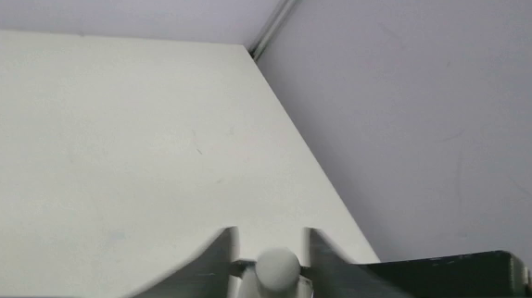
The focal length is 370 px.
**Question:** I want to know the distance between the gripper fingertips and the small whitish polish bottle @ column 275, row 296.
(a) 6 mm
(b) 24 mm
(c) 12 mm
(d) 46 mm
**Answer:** b

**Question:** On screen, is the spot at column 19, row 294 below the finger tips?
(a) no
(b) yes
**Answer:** b

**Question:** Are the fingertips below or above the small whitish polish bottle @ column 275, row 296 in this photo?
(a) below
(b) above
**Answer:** b

